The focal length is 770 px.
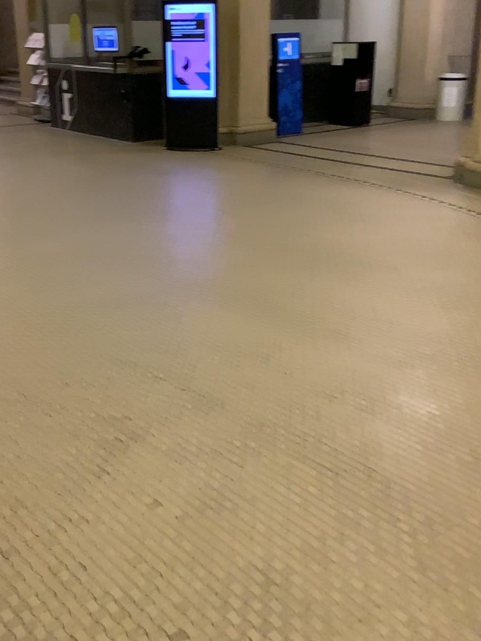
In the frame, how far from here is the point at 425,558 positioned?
232cm

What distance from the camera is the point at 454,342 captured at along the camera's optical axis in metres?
3.85

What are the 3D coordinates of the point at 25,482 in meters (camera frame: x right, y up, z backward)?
(-0.74, -0.56, -2.64)

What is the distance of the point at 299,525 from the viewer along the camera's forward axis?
96.6 inches

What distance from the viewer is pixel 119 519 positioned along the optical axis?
8.09ft

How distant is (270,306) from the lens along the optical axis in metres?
4.29

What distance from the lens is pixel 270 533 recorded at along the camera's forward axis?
242 centimetres

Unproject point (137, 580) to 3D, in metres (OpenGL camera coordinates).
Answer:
(-0.30, -0.74, -2.20)

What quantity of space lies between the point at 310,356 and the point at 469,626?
1.74 m

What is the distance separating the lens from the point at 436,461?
2826mm

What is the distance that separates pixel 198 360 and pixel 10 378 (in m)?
0.86

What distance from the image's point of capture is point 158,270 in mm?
4853

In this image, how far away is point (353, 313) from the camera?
4204 mm

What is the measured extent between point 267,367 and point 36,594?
5.48 ft

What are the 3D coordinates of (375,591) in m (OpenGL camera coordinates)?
(0.37, -0.75, -2.19)
